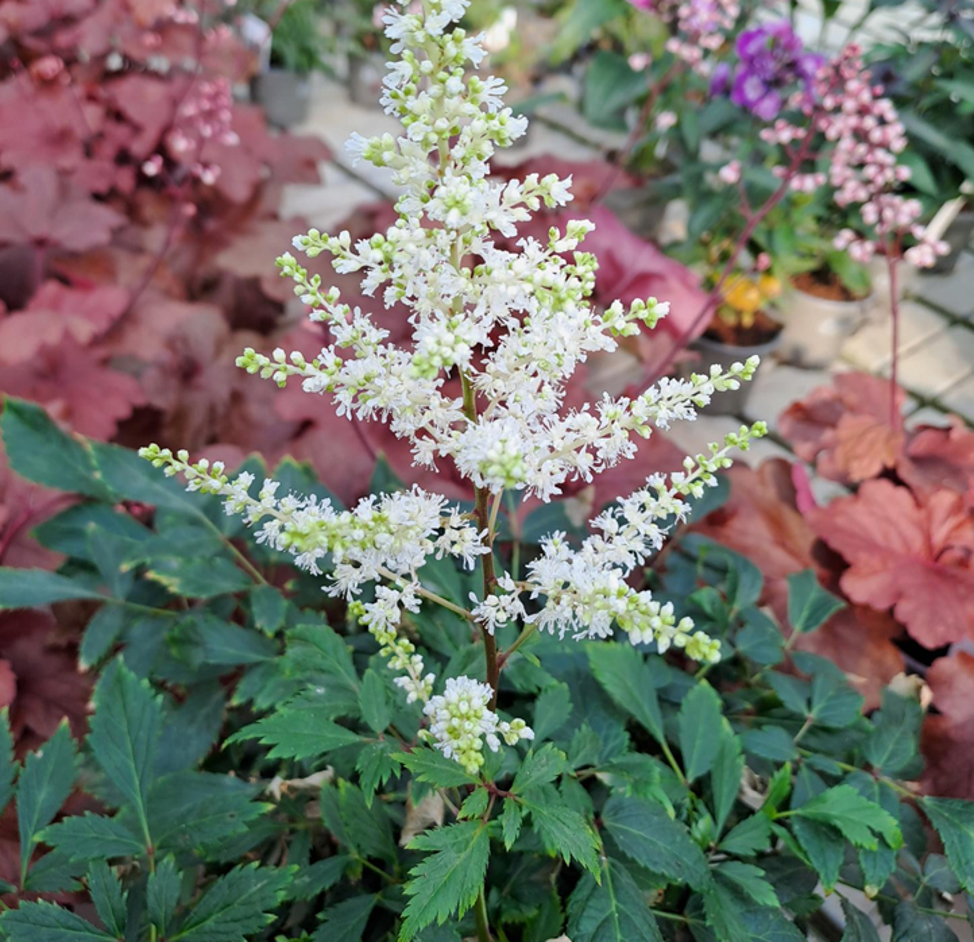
[request] Which of the reddish flower stalk at (741, 244) or the dark green serrated leaf at (127, 736) is the shorter distance from the camera?
[reply] The dark green serrated leaf
[request] What's the distance from my viewpoint to the spot at (158, 786)?
[reply] 527 mm
[request] which one is more distant the spot at (123, 109) or the spot at (414, 196)
[reply] The spot at (123, 109)
